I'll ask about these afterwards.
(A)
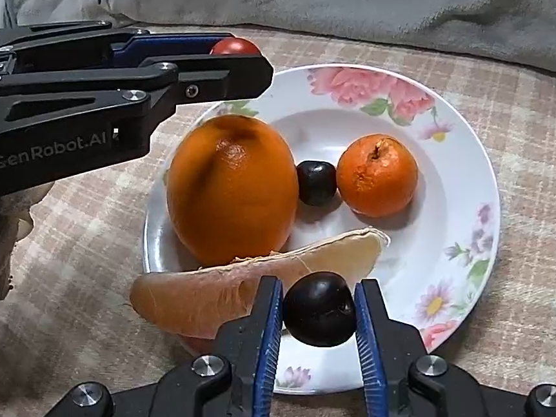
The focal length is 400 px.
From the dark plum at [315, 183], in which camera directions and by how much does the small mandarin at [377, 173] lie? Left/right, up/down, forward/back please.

2.8 cm to the right, 0.4 cm up, 2.2 cm back

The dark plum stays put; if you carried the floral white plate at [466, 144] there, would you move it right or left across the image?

left

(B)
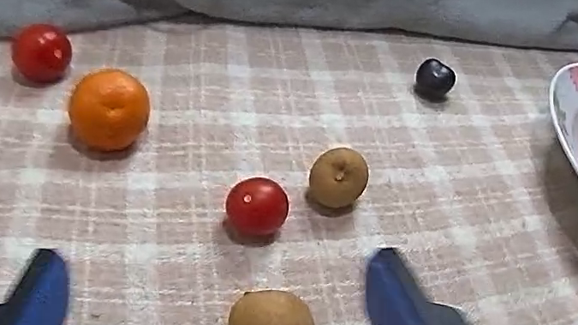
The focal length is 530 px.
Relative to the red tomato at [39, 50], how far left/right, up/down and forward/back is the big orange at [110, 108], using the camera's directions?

4.3 cm to the right, 3.0 cm down, 2.8 cm back

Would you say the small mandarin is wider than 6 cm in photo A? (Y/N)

N

